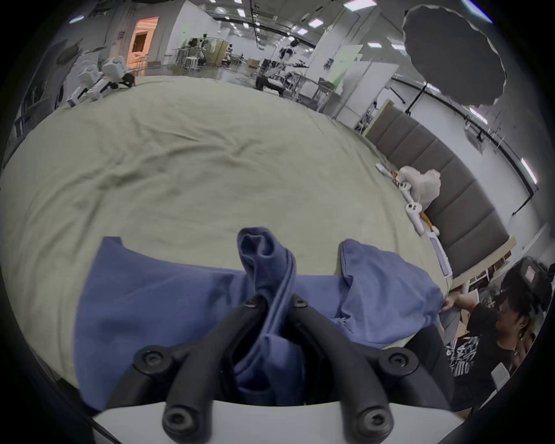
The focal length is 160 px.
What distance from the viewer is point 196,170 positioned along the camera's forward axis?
0.194 meters

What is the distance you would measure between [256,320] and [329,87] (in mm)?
4054

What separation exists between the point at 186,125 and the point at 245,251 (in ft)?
0.967

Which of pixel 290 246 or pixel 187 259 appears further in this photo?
pixel 290 246

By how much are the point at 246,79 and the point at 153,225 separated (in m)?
5.075

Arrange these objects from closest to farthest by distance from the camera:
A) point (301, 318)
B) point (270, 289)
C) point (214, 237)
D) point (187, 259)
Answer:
1. point (301, 318)
2. point (270, 289)
3. point (187, 259)
4. point (214, 237)

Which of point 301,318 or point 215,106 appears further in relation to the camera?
point 215,106

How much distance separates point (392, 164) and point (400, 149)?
11.8 centimetres

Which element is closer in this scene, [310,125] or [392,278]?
[392,278]

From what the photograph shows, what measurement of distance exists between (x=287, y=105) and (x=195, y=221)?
2.525 feet

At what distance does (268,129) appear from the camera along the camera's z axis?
0.365m

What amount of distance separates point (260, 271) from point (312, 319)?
0.155ft

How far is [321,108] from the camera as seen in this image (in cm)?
346.4

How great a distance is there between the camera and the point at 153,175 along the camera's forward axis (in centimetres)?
16.2

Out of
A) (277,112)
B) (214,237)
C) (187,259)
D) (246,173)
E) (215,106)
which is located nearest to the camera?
(187,259)

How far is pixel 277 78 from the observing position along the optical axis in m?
2.930

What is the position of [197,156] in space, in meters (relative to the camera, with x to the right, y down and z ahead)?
(-0.118, -0.097, 0.211)

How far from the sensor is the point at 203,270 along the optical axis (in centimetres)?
13.0

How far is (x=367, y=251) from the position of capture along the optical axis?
0.224 metres

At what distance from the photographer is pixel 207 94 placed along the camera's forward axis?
40.8cm

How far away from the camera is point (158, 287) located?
0.339ft

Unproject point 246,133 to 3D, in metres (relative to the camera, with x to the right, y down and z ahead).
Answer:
(-0.066, -0.188, 0.309)

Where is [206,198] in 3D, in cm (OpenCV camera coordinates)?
(-8.2, -2.8, 17.6)
